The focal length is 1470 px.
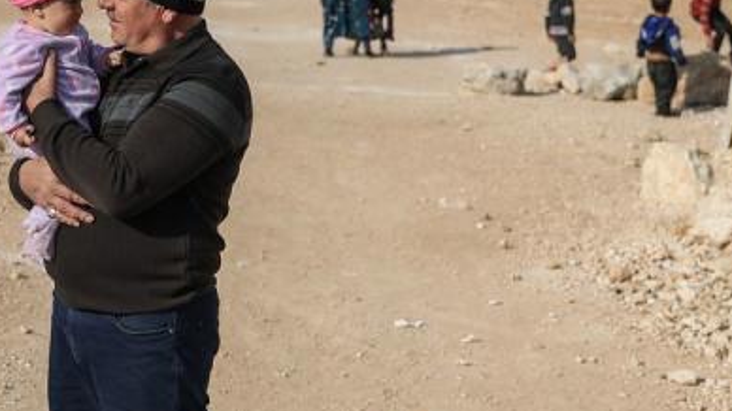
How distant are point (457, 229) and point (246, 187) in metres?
1.47

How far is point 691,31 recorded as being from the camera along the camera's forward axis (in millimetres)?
17983

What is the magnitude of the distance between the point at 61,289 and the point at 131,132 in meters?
0.47

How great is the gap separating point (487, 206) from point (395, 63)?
514cm

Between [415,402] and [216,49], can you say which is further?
[415,402]

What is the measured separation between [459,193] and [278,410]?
3724 mm

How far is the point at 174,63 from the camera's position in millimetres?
3268

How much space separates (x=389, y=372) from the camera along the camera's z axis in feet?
21.9

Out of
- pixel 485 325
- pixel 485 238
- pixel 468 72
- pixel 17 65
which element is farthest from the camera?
pixel 468 72

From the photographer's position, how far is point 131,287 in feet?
10.8

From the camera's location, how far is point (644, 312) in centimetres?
761

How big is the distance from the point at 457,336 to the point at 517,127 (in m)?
4.33

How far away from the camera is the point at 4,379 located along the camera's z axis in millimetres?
6114

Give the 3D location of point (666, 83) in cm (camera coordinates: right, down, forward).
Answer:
(230, -95, 1166)

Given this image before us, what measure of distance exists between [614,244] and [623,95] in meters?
3.97

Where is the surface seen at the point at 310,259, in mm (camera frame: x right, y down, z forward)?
(-315, 301, 8298)

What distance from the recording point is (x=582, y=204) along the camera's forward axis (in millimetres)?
9377

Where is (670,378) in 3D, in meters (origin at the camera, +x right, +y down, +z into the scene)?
(1.32, 0.75, 6.72)

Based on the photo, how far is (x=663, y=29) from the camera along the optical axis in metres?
11.5

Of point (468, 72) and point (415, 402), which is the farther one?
point (468, 72)

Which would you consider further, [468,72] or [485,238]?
[468,72]

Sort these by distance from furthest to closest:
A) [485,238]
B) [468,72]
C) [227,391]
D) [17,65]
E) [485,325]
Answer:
1. [468,72]
2. [485,238]
3. [485,325]
4. [227,391]
5. [17,65]

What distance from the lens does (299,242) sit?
28.2 feet
